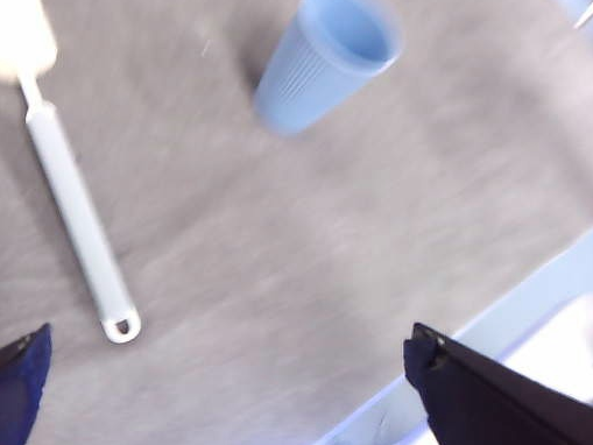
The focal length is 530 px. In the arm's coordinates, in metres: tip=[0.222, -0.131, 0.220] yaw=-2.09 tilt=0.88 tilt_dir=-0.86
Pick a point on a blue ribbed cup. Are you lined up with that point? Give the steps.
Blue ribbed cup: at (340, 40)
Spot straight below the gripper: (96, 430)
Gap right in the picture ~ 0.152 m
Gap up in the picture ~ 0.296 m
Picture right, in the arm's axes = (cos(yaw), sin(yaw)) = (cos(-2.09), sin(-2.09)) = (-0.496, -0.868)
Picture up, in the arm's axes = (-sin(yaw), cos(yaw)) = (0.868, -0.496)
Move = gap right * picture right + gap up * picture up = 0.152 * (-0.496, -0.868) + 0.296 * (0.868, -0.496) = (0.182, -0.279) m
Target = tip + move = (0.222, -0.131) + (0.182, -0.279) = (0.404, -0.410) m
Distance to move = sqrt(0.182**2 + (-0.279)**2) = 0.333 m
Lined up (within 0.02 m)? 0.333 >= 0.02, so no
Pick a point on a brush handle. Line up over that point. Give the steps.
Brush handle: at (118, 311)
Spot straight below the gripper: (96, 430)
Gap right in the picture ~ 0.004 m
Gap up in the picture ~ 0.069 m
Picture right, in the arm's axes = (cos(yaw), sin(yaw)) = (cos(-2.09), sin(-2.09)) = (-0.496, -0.868)
Picture up, in the arm's axes = (-sin(yaw), cos(yaw)) = (0.868, -0.496)
Move = gap right * picture right + gap up * picture up = 0.004 * (-0.496, -0.868) + 0.069 * (0.868, -0.496) = (0.058, -0.038) m
Target = tip + move = (0.222, -0.131) + (0.058, -0.038) = (0.280, -0.169) m
Distance to move = sqrt(0.058**2 + (-0.038)**2) = 0.069 m
Lined up to begin with (within 0.02 m)? 0.069 >= 0.02, so no
